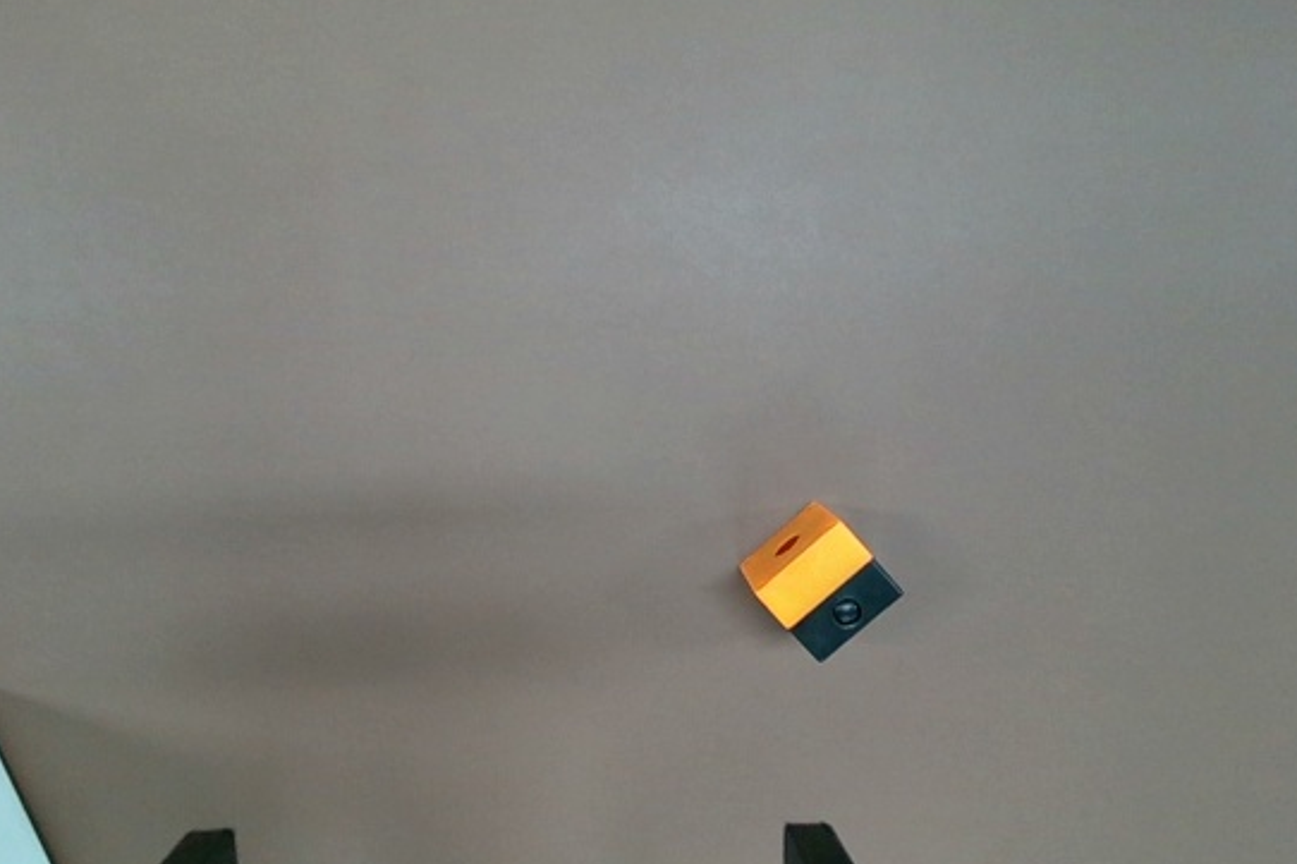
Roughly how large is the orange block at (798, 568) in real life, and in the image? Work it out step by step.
Real size ≈ 7.0 cm
Opposite edges: (761, 601), (846, 528)
Size in the image = √((846 - 761)² + (601 - 528)²) = 112 px
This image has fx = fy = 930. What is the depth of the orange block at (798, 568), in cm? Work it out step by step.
Distance = focal length · real size / size in the image = 930 · 7.0 / 112 = 58.1 cm
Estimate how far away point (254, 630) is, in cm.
68.1
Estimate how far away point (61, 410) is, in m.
0.656
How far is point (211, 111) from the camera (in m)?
0.616
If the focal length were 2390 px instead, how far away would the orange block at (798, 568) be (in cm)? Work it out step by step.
Distance = focal length · real size / size in the image = 2390 · 7.0 / 112 = 149.4 cm
